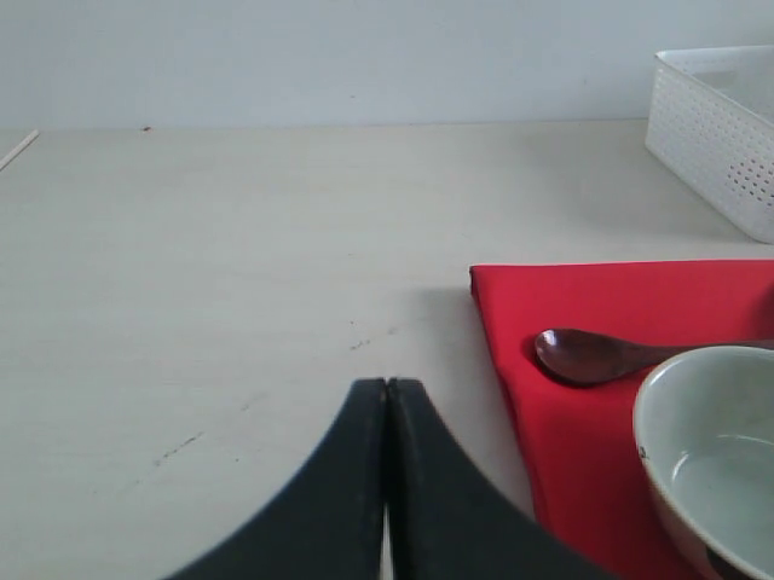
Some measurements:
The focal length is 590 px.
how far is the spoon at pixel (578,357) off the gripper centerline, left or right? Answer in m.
It comes to 0.111 m to the right.

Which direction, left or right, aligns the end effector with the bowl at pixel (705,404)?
Right, no doubt.

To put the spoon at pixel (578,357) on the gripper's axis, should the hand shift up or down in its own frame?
It's down in the gripper's frame.

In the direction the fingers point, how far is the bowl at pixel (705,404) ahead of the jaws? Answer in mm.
147 mm or so.

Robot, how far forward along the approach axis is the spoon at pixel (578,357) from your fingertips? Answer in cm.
About 20.6 cm along the axis.

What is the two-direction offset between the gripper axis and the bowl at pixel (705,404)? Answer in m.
Go 0.153 m to the right and 0.093 m down.

